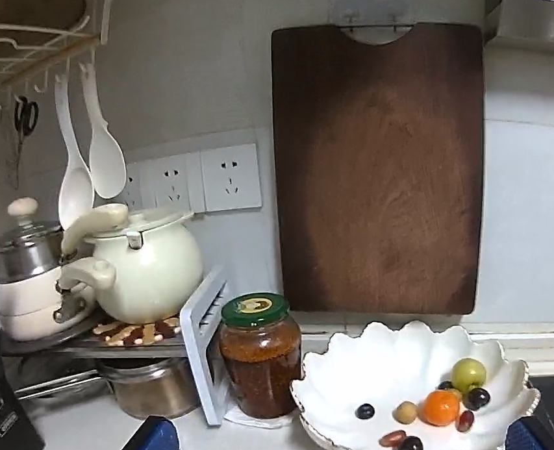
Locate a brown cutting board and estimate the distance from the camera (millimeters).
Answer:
[379, 169], 491 millimeters

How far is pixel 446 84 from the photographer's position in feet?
1.460

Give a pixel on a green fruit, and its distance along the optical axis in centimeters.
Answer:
(468, 374), 43.2 centimeters

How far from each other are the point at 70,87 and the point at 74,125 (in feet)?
0.186

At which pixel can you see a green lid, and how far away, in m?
[255,308], 0.467 m

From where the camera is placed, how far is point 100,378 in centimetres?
49.8

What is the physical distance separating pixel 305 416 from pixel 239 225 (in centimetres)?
29.7

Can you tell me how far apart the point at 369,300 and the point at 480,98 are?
309 millimetres

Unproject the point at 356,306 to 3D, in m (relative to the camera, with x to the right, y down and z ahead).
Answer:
(0.109, 0.111, 0.535)

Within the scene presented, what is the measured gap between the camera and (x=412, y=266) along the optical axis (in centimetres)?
50.3

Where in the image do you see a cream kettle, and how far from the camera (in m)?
[145, 263], 0.468 m

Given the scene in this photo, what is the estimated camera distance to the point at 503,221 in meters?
0.488

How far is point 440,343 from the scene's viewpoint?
1.679ft

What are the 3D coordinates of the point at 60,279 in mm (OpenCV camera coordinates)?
(-279, 55, 456)

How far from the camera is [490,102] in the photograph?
458 mm

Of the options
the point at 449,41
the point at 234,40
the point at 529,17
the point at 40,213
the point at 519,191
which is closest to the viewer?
the point at 529,17

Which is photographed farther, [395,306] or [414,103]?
[395,306]

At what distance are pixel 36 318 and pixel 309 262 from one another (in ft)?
1.285

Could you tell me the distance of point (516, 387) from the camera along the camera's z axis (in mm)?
383

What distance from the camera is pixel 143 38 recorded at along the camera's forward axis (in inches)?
21.95

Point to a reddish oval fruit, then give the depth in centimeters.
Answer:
[393,437], 37.7 centimeters

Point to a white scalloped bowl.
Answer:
[495, 439]

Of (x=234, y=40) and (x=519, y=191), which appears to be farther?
(x=234, y=40)
